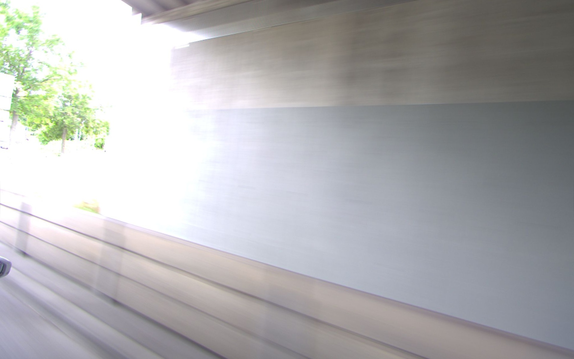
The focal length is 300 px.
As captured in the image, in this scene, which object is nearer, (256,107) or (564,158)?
(564,158)

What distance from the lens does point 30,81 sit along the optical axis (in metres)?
18.3

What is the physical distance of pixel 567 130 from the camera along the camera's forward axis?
10.4ft

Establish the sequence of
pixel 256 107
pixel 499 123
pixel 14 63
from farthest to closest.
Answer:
pixel 14 63
pixel 256 107
pixel 499 123

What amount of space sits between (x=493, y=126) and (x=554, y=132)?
554 mm

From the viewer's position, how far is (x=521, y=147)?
10.9ft

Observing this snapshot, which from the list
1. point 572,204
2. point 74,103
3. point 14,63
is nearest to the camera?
point 572,204

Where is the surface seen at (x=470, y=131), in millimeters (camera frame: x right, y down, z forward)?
(2209, -649, 3579)

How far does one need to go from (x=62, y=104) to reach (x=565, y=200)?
36778 mm

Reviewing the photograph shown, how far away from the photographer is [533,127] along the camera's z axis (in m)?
3.29

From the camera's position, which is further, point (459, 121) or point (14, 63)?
point (14, 63)

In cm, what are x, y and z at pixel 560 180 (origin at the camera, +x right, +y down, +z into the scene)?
(291, -7, 315)

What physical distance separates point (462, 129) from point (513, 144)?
54 cm

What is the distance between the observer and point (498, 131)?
3457 millimetres

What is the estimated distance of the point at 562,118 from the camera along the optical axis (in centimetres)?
319

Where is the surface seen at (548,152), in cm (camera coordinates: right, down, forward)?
(284, -37, 322)

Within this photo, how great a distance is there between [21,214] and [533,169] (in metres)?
6.50

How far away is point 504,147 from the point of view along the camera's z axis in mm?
3422

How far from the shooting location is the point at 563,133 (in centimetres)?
316

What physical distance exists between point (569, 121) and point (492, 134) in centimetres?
68

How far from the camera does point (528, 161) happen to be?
330 cm

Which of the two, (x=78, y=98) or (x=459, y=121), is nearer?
(x=459, y=121)

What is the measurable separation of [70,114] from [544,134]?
113 feet
